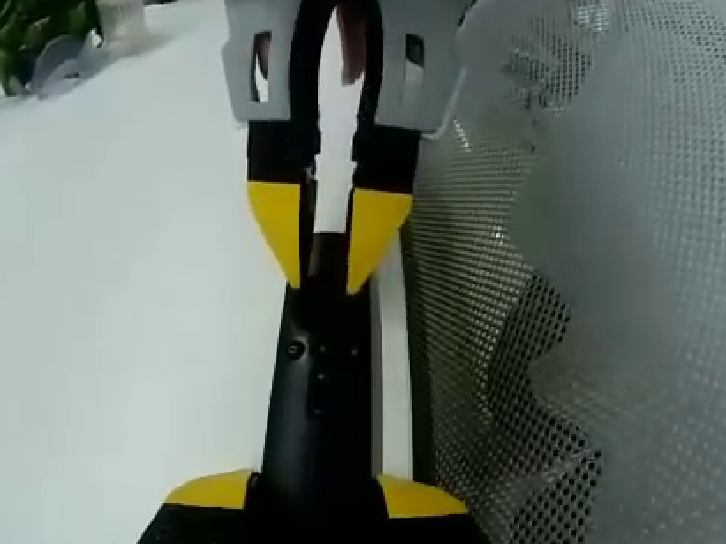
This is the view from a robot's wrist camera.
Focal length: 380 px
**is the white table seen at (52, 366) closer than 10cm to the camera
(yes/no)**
No

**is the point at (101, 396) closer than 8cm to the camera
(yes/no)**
No

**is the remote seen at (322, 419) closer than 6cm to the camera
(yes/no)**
No

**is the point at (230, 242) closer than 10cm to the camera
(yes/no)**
No

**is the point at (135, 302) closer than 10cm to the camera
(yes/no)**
No

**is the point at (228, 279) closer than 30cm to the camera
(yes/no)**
Yes

